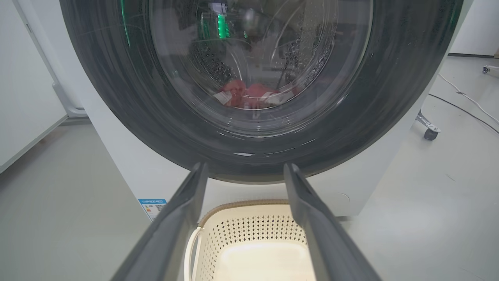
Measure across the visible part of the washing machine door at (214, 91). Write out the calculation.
Physical size ≈ 44.4 cm
Endpoints: (97, 91), (421, 91)
Size in the image = 421 − 97 = 324 px
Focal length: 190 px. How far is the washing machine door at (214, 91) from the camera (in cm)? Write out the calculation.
Depth = focal length × physical size / size in the image = 190 × 44.4 / 324 = 26.0 cm
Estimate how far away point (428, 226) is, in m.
0.524
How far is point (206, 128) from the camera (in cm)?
31.7
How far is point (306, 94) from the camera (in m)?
0.344
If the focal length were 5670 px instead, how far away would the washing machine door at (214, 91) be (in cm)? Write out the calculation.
Depth = focal length × physical size / size in the image = 5670 × 44.4 / 324 = 777.0 cm
